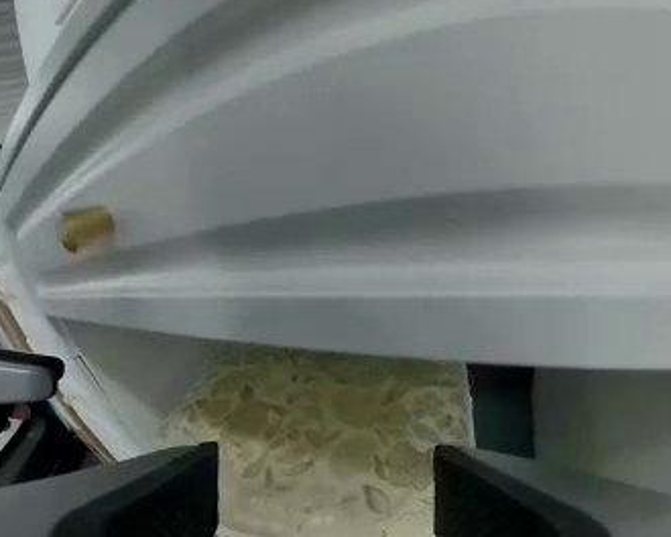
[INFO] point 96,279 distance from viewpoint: 17.6 cm
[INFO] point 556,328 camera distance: 7.3 cm
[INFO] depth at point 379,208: 8.3 cm
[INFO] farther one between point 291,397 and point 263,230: point 291,397
